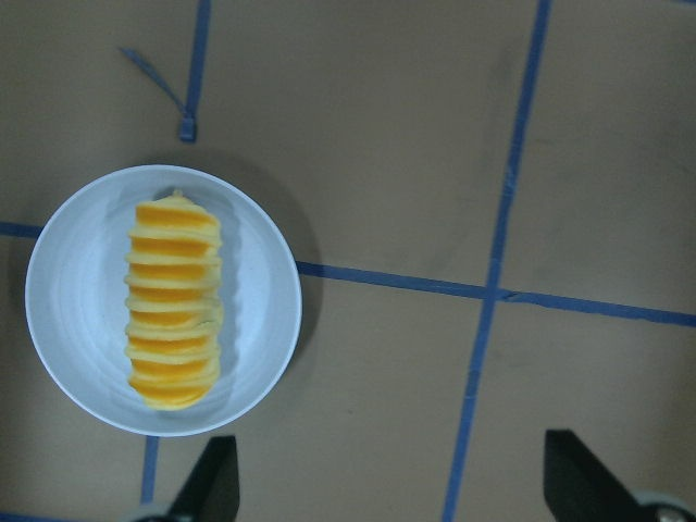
The vector from the surface at (308, 144) to the surface at (506, 312) has a length of 20 cm.
A string stretched from the surface at (193, 505) to the surface at (399, 465) would measure 33 cm.
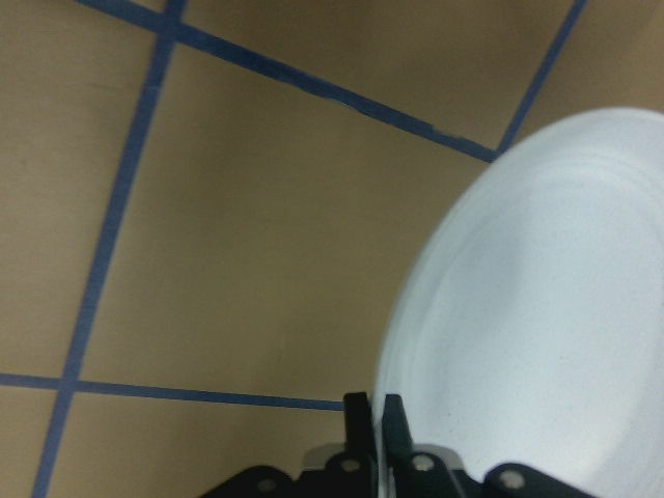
The vector from the surface at (93, 266) to the surface at (421, 308) has a length of 21 cm.
A string stretched from the surface at (82, 470) to the surface at (315, 35) would measure 35 cm.
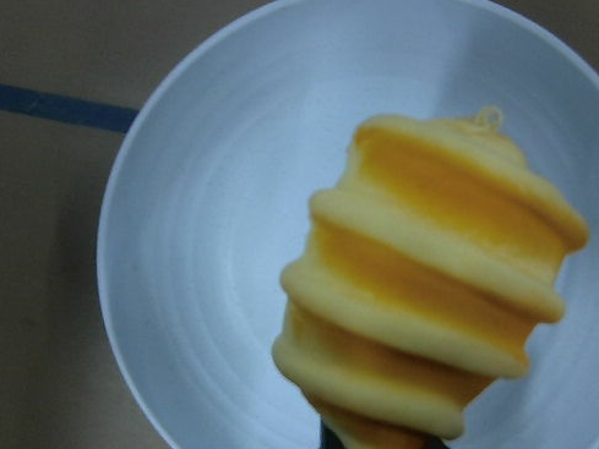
The vector from the surface at (153, 433) to the surface at (320, 220) has a length of 16 cm.
A string stretched from the surface at (483, 196) to the surface at (135, 256) would measure 14 cm.
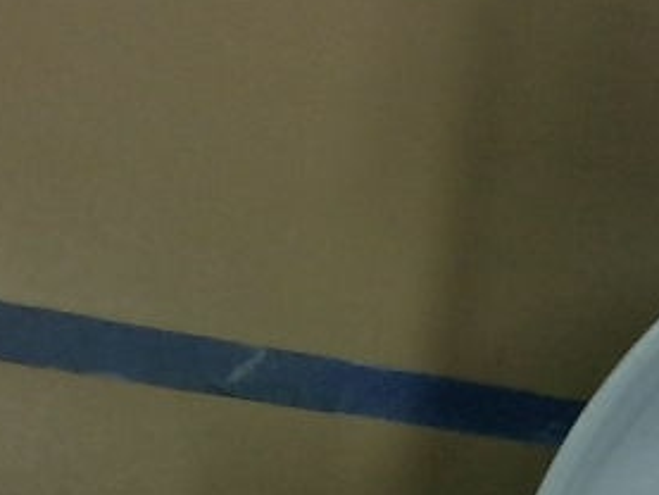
The vector from the surface at (74, 65) to the surface at (289, 272) has a length of 5 cm.
A string stretched from the surface at (586, 446) to the surface at (27, 101) would measure 11 cm.
